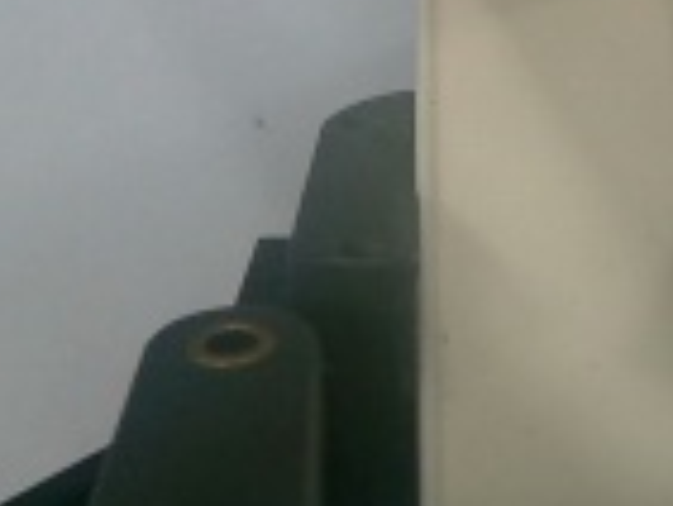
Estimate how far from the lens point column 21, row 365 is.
8.1 inches
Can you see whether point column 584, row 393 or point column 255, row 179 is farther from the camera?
point column 255, row 179
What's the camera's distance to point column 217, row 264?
8.0 inches
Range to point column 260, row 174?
8.2 inches
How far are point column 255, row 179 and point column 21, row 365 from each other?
2.2 inches
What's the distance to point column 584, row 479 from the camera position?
3.0 inches
